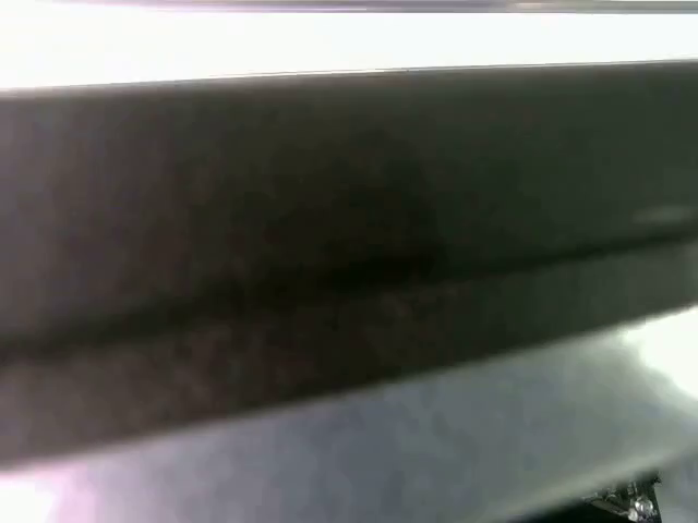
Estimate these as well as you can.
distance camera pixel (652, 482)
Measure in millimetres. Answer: Depth: 191 mm.
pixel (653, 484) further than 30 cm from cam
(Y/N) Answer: N
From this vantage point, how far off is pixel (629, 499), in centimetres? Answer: Approximately 18.9 cm.
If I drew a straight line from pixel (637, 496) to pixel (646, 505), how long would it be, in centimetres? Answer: Just about 0.5 cm.
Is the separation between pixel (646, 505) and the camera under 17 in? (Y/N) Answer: Y
